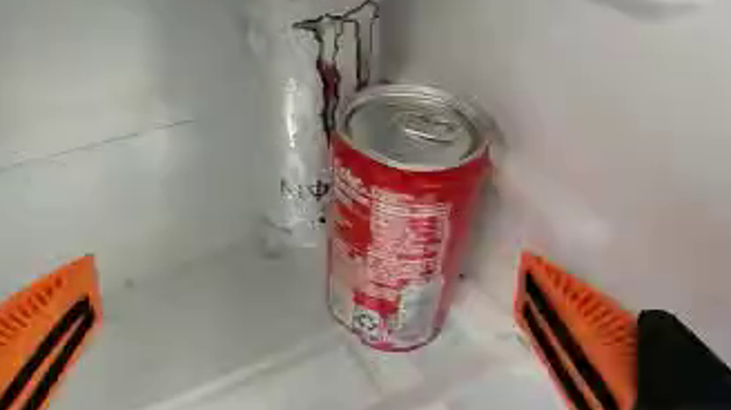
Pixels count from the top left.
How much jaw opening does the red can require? 5.1 cm.
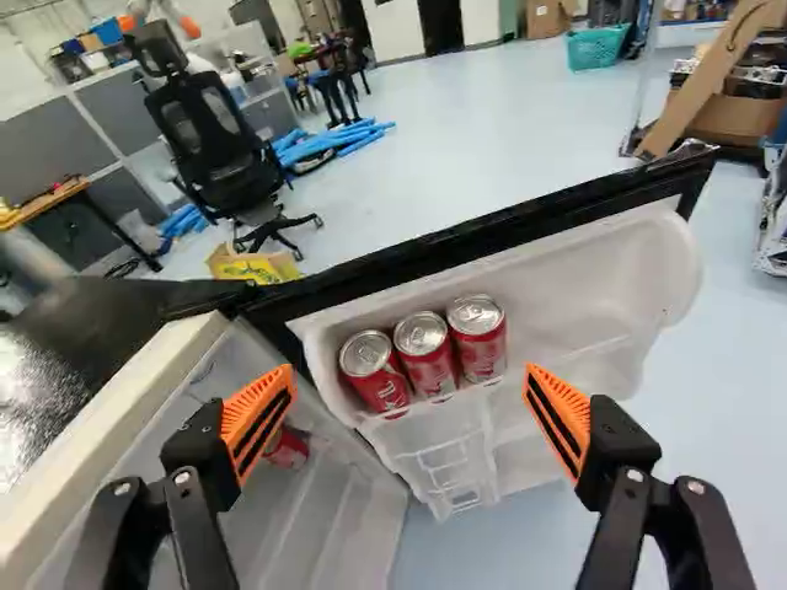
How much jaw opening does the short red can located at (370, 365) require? 4.9 cm.
